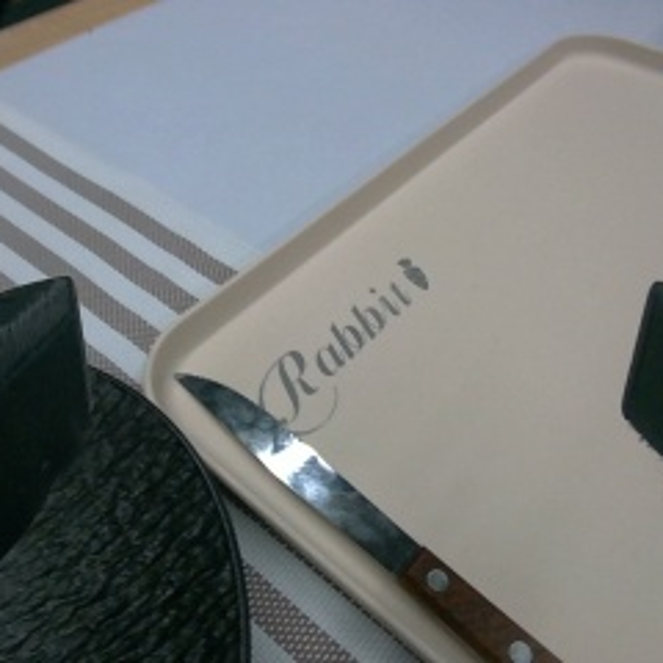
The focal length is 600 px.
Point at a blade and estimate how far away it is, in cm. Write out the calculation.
Location: (288, 457)
Endpoints: (200, 376), (406, 565)
Apparent span = sqrt((406 - 200)^2 + (565 - 376)^2) = 280 px
Physical span ≈ 9.8 cm
Distance = focal length * physical span / apparent span = 600 * 9.8 / 280 = 21.0 cm
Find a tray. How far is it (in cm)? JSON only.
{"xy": [426, 332], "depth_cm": 24.2}
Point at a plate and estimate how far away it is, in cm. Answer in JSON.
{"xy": [117, 587], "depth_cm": 16.9}
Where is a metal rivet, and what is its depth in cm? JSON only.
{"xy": [435, 578], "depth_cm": 17.7}
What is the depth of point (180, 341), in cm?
23.0
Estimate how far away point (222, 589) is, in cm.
16.1
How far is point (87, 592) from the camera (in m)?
0.17
